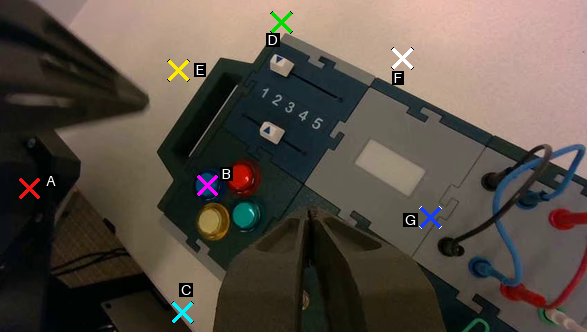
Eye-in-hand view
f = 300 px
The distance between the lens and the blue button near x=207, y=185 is 26.1 centimeters.
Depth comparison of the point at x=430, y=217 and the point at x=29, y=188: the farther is the point at x=29, y=188.
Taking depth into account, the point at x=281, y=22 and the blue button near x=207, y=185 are 24.7 centimeters apart.
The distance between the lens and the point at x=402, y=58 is 32.6 centimeters.
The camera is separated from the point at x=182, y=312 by 34.6 centimeters.
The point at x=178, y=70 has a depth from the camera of 42.2 centimeters.
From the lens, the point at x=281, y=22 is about 38.3 centimeters away.
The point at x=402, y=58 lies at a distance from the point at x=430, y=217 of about 19.5 centimeters.
